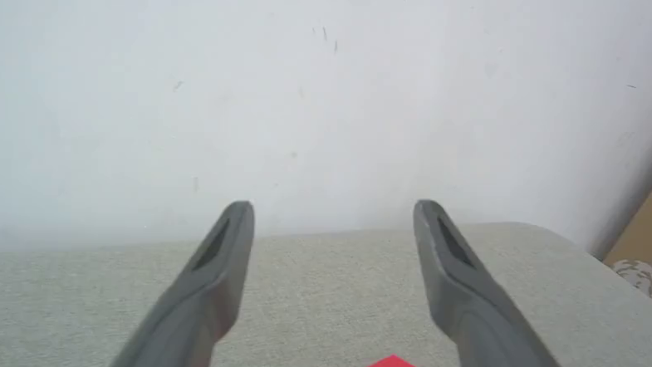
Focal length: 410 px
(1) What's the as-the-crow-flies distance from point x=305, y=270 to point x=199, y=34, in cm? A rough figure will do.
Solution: 27 cm
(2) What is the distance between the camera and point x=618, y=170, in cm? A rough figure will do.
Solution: 90 cm
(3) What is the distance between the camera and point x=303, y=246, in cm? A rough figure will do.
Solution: 46 cm
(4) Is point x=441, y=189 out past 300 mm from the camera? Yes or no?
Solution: yes
